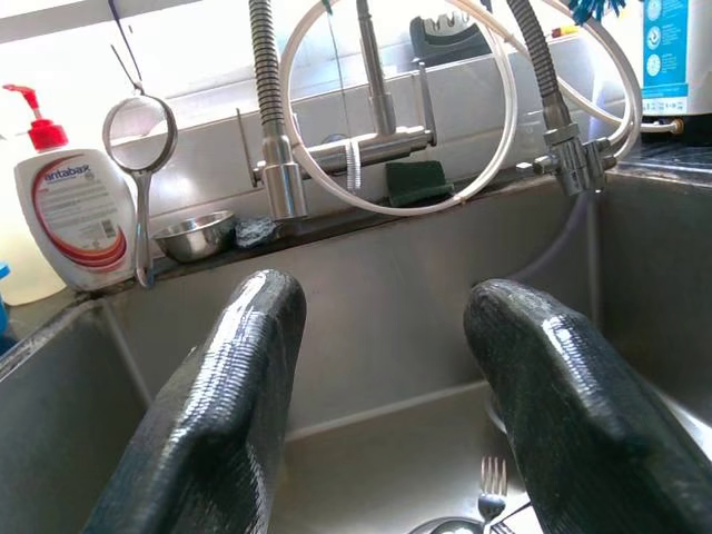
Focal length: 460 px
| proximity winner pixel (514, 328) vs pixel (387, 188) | pixel (514, 328) |
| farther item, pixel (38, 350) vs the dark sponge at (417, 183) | the dark sponge at (417, 183) |
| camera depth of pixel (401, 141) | 44.8 cm |
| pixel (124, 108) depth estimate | 44.6 cm |
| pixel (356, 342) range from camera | 48.7 cm |
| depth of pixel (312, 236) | 44.7 cm |
